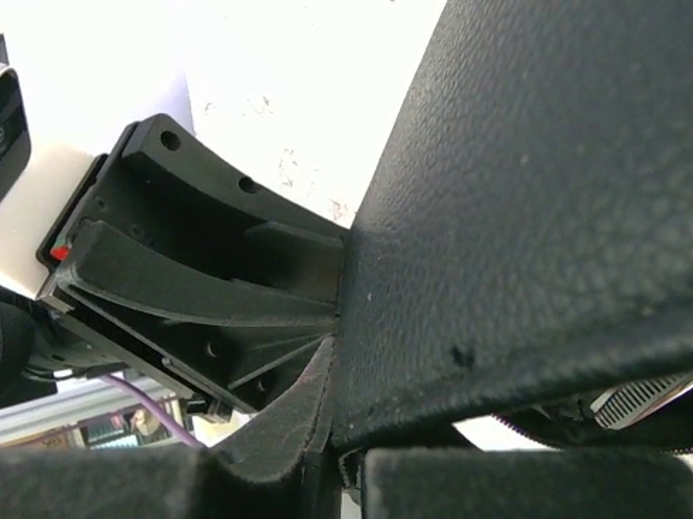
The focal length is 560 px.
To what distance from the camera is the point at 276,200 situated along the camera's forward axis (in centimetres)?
21.4

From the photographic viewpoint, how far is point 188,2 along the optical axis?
546 mm

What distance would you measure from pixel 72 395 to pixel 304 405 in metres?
0.702

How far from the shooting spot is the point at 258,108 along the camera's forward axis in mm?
414

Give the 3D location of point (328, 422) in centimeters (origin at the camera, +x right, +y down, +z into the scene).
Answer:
(-0.3, 2.6, 8.7)

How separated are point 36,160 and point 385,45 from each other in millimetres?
138

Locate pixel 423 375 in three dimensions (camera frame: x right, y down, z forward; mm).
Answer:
(10, 14, 68)

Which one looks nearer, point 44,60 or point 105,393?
point 44,60

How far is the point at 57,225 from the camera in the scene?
0.190 meters

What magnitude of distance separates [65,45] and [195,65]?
0.155 metres

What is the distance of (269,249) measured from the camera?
0.706ft

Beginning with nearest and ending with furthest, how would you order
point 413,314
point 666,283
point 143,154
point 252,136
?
point 666,283, point 413,314, point 143,154, point 252,136

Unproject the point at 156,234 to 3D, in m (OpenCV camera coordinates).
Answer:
(-0.068, -0.009, 0.205)

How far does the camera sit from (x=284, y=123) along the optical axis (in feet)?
1.208

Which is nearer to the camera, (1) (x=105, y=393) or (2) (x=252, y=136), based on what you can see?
(2) (x=252, y=136)

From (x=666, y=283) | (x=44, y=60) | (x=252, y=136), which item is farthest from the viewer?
(x=44, y=60)

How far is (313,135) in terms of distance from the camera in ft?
1.075

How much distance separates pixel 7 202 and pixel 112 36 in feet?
1.725

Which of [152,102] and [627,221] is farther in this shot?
[152,102]

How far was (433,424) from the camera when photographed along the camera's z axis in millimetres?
63

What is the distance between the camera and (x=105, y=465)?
3.4 centimetres

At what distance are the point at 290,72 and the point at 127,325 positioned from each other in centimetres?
20.8

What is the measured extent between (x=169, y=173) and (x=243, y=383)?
8.5 cm
